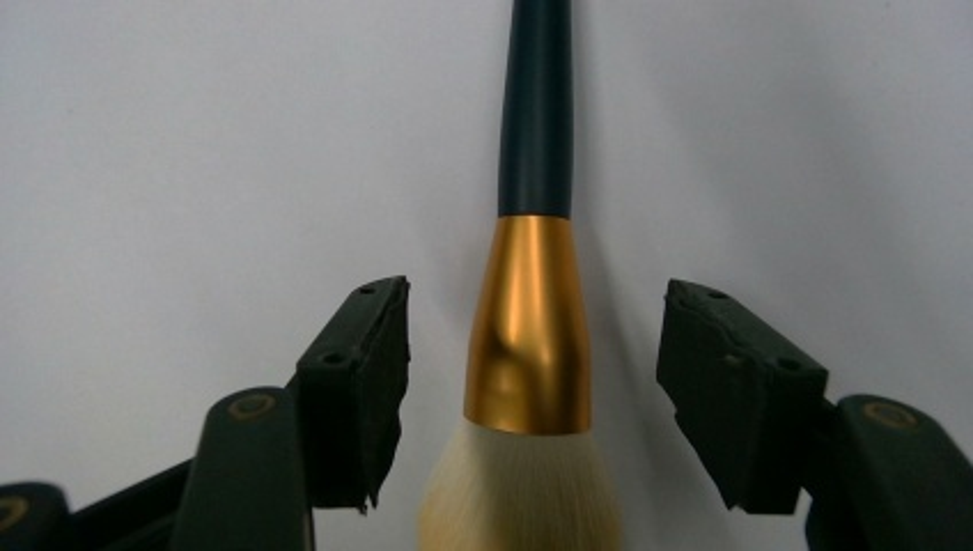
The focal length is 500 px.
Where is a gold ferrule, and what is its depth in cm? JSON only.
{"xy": [528, 368], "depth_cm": 10.5}
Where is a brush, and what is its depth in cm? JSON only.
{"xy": [517, 494], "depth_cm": 9.9}
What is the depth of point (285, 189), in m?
0.14
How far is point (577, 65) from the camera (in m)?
0.12
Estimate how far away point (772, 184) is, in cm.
11.8
